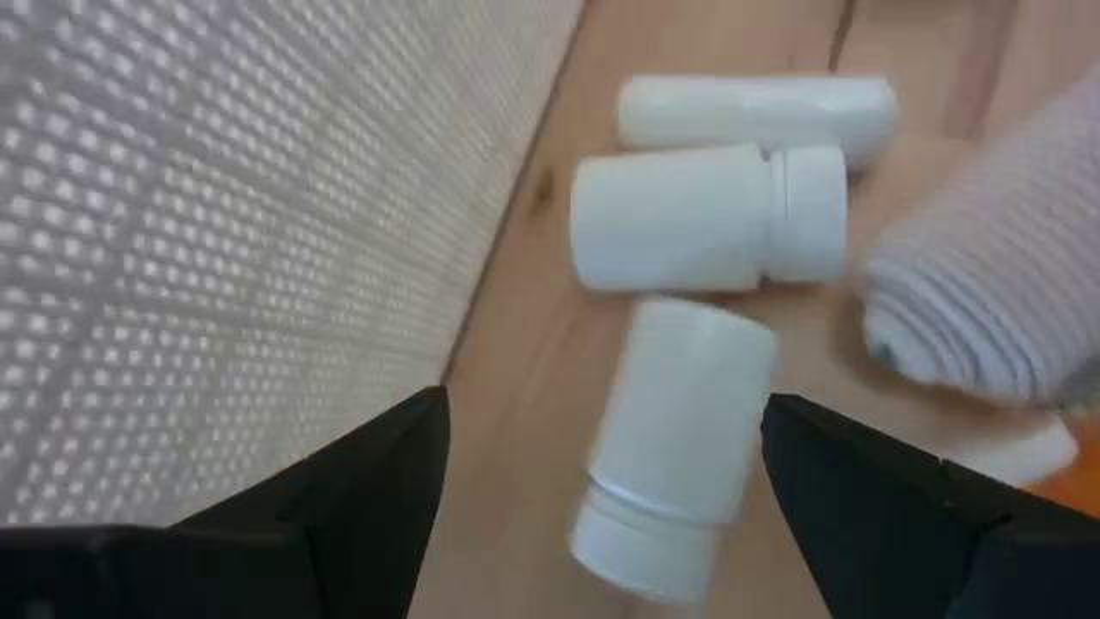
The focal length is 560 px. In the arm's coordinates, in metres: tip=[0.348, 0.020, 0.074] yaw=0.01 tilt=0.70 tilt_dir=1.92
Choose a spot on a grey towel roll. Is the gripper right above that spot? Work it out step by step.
Grey towel roll: pixel (1008, 294)
Going straight down, the gripper lands at: (632, 430)
Error right in the image ≈ 0.083 m
Error up in the image ≈ 0.025 m
Image right, in the arm's axes = (cos(yaw), sin(yaw)) = (cos(0.01), sin(0.01)) = (1.000, 0.010)
Image up, in the arm's axes = (-sin(yaw), cos(yaw)) = (-0.010, 1.000)
Move = error right × image right + error up × image up = 0.083 × (1.000, 0.010) + 0.025 × (-0.010, 1.000) = (0.083, 0.026) m
Target = tip + move = (0.348, 0.020) + (0.083, 0.026) = (0.431, 0.046) m
Distance to move = √(0.083² + 0.026²) = 0.087 m
Lined up (within 0.02 m)? 0.087 ≥ 0.02, so no
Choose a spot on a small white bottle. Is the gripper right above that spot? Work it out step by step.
Small white bottle: pixel (676, 441)
Going straight down, the gripper lands at: (632, 430)
Error right in the image ≈ 0.010 m
Error up in the image ≈ -0.002 m
Image right, in the arm's axes = (cos(yaw), sin(yaw)) = (cos(0.01), sin(0.01)) = (1.000, 0.010)
Image up, in the arm's axes = (-sin(yaw), cos(yaw)) = (-0.010, 1.000)
Move = error right × image right + error up × image up = 0.010 × (1.000, 0.010) + (-0.002) × (-0.010, 1.000) = (0.010, -0.002) m
Target = tip + move = (0.348, 0.020) + (0.010, -0.002) = (0.358, 0.018) m
Distance to move = √(0.010² + (-0.002)²) = 0.010 m
Lined up (within 0.02 m)? 0.010 < 0.02, so yes
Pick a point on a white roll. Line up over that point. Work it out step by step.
White roll: pixel (755, 112)
Going straight down, the gripper lands at: (632, 430)
Error right in the image ≈ 0.039 m
Error up in the image ≈ 0.088 m
Image right, in the arm's axes = (cos(yaw), sin(yaw)) = (cos(0.01), sin(0.01)) = (1.000, 0.010)
Image up, in the arm's axes = (-sin(yaw), cos(yaw)) = (-0.010, 1.000)
Move = error right × image right + error up × image up = 0.039 × (1.000, 0.010) + 0.088 × (-0.010, 1.000) = (0.038, 0.088) m
Target = tip + move = (0.348, 0.020) + (0.038, 0.088) = (0.386, 0.108) m
Distance to move = √(0.038² + 0.088²) = 0.096 m
Lined up before moving (within 0.02 m)? 0.096 ≥ 0.02, so no
